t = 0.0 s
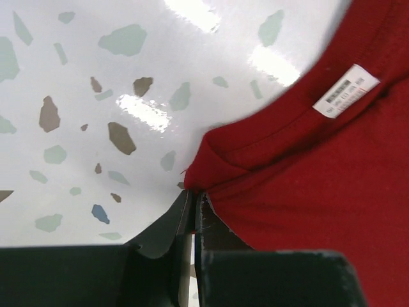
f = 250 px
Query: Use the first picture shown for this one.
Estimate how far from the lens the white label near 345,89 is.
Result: 12.3 cm
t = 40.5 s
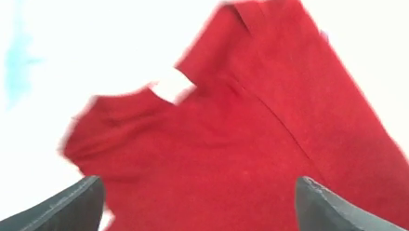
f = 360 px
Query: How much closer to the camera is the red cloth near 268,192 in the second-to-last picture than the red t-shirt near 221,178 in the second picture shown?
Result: 17.0 cm
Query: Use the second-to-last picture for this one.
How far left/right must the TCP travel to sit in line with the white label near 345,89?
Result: 7.6 cm to the right
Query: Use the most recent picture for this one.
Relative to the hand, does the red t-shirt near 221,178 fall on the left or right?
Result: Right
